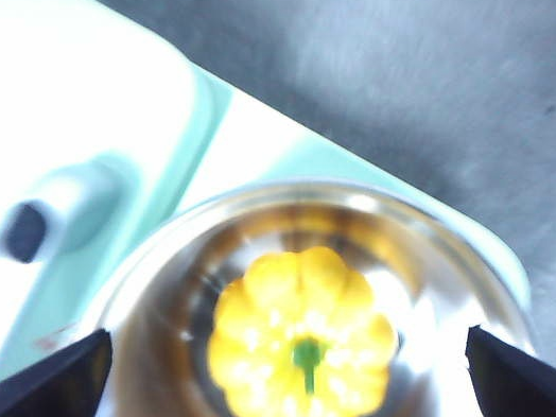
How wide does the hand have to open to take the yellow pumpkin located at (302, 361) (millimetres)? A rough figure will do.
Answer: Approx. 75 millimeters
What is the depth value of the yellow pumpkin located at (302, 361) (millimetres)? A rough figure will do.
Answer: Approx. 188 millimeters
